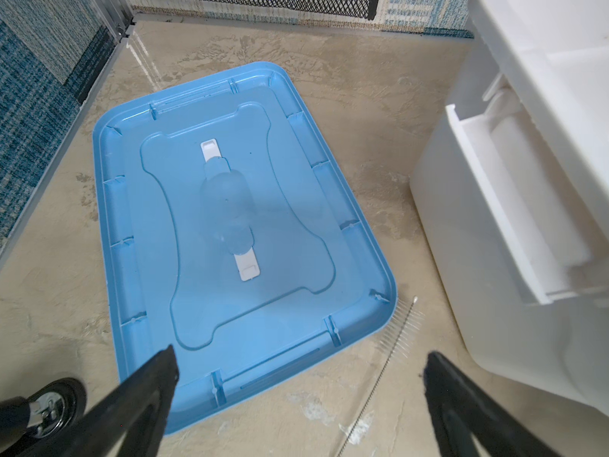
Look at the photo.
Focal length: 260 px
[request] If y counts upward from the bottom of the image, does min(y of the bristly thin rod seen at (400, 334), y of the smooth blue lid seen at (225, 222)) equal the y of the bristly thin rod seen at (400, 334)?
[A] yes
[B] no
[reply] [A]
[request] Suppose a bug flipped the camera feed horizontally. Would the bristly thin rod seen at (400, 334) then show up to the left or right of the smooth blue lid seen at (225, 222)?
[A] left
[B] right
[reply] [A]
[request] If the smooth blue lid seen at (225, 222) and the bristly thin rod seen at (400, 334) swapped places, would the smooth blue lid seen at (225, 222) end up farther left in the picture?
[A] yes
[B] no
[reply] [B]
